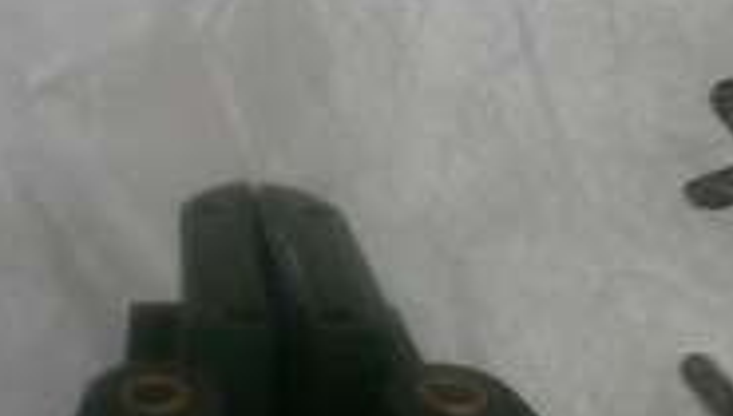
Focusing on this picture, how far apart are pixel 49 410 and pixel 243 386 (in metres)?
0.054

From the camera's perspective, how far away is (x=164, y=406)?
6.9 cm

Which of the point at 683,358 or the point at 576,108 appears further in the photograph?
the point at 576,108

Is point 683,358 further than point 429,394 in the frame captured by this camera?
Yes

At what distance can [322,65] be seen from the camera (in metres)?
0.158

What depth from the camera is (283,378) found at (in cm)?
8.3

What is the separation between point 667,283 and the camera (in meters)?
0.152

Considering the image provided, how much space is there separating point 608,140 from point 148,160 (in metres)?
0.083

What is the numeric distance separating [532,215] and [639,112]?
0.037 m

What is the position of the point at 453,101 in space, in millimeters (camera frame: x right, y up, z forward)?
(14, 19, 160)

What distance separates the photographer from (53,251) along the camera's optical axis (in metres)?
0.130

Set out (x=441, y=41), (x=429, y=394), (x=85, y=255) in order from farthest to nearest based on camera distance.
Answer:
(x=441, y=41), (x=85, y=255), (x=429, y=394)

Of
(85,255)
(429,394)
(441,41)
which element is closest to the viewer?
(429,394)

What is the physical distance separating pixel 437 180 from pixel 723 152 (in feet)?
0.192

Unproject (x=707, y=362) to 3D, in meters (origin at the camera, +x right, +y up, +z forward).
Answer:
(0.051, -0.024, 0.145)

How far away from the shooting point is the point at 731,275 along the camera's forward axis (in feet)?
0.517

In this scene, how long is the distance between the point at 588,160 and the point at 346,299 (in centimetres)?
8.9

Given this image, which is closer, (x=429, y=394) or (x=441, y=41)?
(x=429, y=394)

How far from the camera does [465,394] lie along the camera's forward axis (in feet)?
0.251

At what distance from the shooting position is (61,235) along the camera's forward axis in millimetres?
131

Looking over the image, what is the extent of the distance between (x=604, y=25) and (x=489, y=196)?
51 millimetres

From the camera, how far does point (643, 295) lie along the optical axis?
0.149 m

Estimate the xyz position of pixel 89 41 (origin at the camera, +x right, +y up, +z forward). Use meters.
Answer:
(-0.049, 0.030, 0.148)
